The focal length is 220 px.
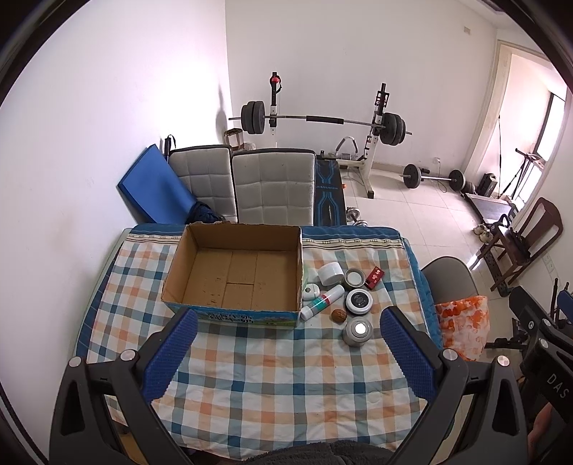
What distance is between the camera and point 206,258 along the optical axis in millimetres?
633

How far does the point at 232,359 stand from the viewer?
0.435 metres

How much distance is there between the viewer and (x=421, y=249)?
1534 millimetres

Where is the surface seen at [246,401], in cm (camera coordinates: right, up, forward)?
(-8.7, -36.1, 36.7)

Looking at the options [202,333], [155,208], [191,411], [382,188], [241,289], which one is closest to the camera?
[191,411]

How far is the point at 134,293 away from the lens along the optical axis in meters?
0.535

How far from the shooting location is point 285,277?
0.595 metres

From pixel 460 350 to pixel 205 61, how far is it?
6.782 feet

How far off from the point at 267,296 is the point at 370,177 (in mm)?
2082

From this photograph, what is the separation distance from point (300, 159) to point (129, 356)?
940 millimetres

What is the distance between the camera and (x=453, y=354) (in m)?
0.061

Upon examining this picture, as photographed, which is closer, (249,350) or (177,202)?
(249,350)

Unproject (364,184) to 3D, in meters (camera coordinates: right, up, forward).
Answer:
(0.786, 0.487, 2.104)

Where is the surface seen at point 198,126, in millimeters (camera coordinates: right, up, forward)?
(-623, 764, 1359)

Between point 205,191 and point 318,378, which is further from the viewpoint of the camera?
point 205,191

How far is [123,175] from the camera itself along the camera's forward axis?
71.3cm

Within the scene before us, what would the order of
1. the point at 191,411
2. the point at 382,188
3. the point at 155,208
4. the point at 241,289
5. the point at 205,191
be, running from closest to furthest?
the point at 191,411 → the point at 241,289 → the point at 155,208 → the point at 205,191 → the point at 382,188

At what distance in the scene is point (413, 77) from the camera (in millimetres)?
1503

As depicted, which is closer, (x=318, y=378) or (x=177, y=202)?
(x=318, y=378)

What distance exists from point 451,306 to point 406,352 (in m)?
0.592

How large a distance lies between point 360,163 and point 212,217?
1.713 meters

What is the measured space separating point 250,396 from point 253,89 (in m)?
2.288

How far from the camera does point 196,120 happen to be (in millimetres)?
1303
